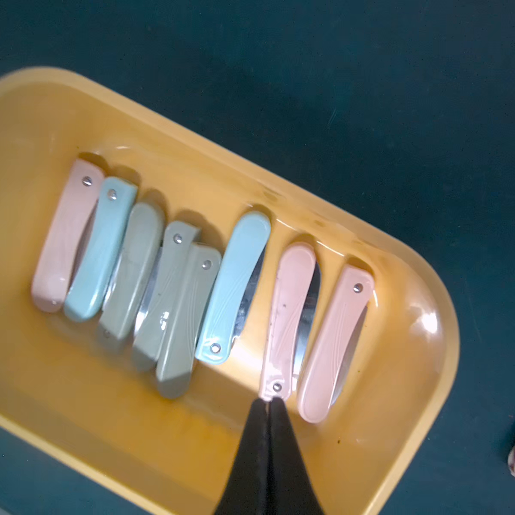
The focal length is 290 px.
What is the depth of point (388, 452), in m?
0.137
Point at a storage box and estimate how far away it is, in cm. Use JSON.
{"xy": [20, 363], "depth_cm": 17.3}
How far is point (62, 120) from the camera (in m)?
0.160
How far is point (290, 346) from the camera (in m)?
0.185
